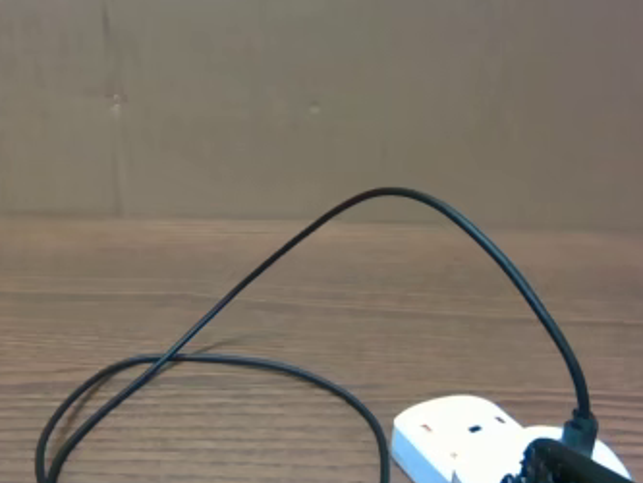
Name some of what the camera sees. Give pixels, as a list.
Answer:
- cable [387, 194]

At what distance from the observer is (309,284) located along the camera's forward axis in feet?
1.702

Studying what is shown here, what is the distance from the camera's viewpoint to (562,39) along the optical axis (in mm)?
577

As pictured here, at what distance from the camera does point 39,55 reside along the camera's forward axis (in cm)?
55.9

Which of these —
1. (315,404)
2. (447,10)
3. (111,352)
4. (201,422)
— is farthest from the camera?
(447,10)

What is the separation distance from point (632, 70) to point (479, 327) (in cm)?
28.4

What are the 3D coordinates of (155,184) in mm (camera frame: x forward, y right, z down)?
(616, -168, -58)

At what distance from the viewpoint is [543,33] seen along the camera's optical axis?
0.574 meters

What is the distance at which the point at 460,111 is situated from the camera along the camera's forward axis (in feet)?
1.965

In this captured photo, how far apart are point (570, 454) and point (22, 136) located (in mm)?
616

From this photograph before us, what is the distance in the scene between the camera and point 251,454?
34.4 cm

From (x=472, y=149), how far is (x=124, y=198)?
1.121ft

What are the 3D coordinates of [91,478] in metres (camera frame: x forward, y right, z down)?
(0.318, -0.122, 0.126)

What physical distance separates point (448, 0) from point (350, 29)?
0.085 metres

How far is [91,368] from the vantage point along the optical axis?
40.0 cm

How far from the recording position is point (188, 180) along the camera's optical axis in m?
0.617

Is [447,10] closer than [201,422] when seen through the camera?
No

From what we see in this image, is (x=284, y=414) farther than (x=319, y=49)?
No
